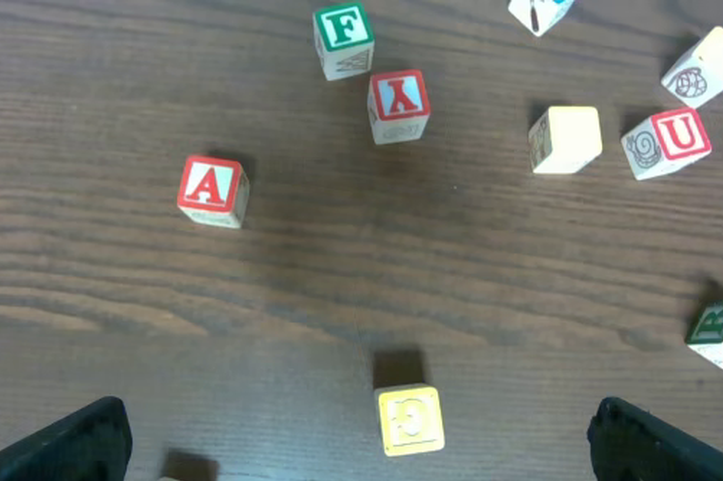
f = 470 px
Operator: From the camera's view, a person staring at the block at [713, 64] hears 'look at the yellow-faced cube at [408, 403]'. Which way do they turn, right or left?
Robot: left
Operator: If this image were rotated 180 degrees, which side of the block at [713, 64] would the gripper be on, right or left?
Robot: right
